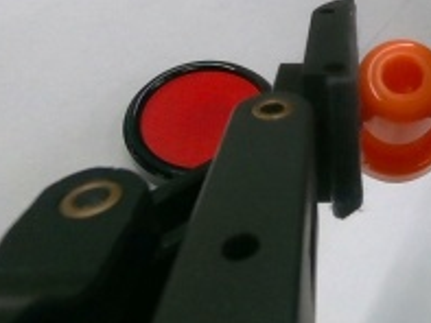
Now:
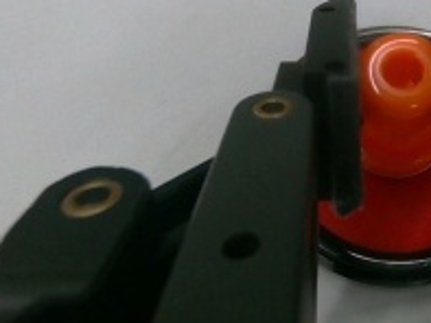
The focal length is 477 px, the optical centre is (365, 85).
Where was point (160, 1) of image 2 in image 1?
[66, 47]
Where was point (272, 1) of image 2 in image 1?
[142, 49]
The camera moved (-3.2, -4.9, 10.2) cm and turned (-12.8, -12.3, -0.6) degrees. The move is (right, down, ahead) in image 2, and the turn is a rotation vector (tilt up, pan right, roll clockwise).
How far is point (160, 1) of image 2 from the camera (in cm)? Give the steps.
In image 1: (66, 47)
Lens distortion: small
Corrected for the turn = (66, 47) rotated by (12.8, 12.3, 0.6) degrees = (186, -57)
Shift in y = -57 - 1 = -58 px
Pixels from centre = -57 - 85 = -142 px
Depth = (focal length · move down - pixels from centre · move ahead) / shift = (477 · (-4.9) - (-142) · 10.2) / (-58) = (-2337.3 - (-1448.4)) / (-58) = -888.9 / (-58) = 15.3 cm
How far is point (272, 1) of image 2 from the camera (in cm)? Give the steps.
In image 1: (142, 49)
Lens distortion: small
Corrected for the turn = (142, 49) rotated by (12.8, 12.3, 0.6) degrees = (252, -57)
Shift in y = -57 - 1 = -58 px
Pixels from centre = -57 - 85 = -142 px
Depth = (focal length · move down - pixels from centre · move ahead) / shift = (477 · (-4.9) - (-142) · 10.2) / (-58) = (-2337.3 - (-1448.4)) / (-58) = -888.9 / (-58) = 15.3 cm
